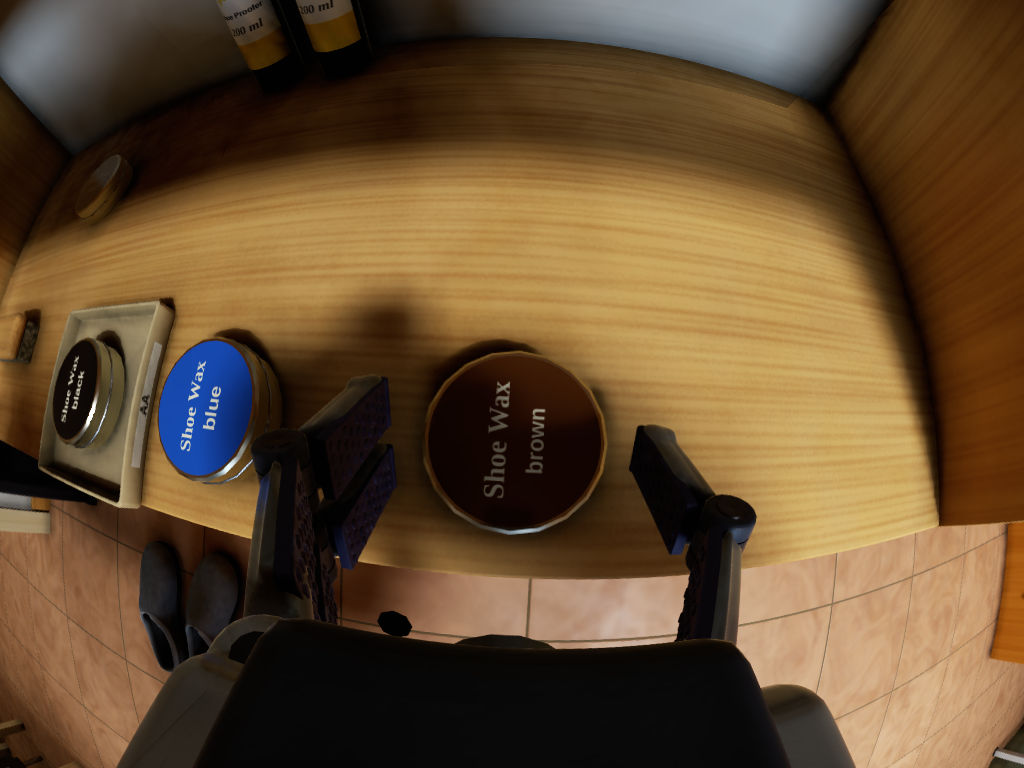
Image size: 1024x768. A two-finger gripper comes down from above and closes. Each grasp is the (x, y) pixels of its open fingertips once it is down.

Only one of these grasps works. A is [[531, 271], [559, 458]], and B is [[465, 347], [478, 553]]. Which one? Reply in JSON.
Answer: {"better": "B", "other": "finger_hits_object"}

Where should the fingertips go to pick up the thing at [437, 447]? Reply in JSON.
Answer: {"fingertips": [[409, 435], [618, 452]]}

